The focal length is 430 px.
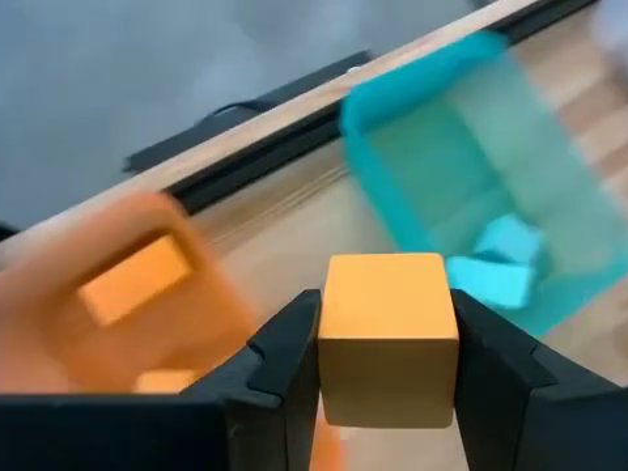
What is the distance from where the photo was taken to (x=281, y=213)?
0.306m

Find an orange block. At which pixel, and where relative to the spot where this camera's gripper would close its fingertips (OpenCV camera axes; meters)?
(387, 336), offset (-0.003, 0.000, -0.025)

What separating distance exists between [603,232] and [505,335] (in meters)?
0.254

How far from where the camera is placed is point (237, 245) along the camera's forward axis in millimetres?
299

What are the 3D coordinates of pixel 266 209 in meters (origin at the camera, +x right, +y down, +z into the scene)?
(-0.033, -0.018, 0.306)

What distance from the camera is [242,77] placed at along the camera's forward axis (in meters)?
1.245

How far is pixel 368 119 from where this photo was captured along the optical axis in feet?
1.013

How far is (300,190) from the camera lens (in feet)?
1.020

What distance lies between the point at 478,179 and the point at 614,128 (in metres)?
0.137

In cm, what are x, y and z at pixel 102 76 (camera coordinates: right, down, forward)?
(-58.5, -44.1, 121.6)

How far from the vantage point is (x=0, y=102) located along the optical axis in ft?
3.877

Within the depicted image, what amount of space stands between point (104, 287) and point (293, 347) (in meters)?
0.230

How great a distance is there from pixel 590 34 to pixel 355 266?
0.397 meters

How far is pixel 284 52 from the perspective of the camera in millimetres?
1274

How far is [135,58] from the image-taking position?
4.055ft

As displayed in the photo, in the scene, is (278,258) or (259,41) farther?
(259,41)

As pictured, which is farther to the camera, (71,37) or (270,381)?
(71,37)

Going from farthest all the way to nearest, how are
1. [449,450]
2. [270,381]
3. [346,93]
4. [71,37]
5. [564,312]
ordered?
[71,37], [346,93], [449,450], [564,312], [270,381]
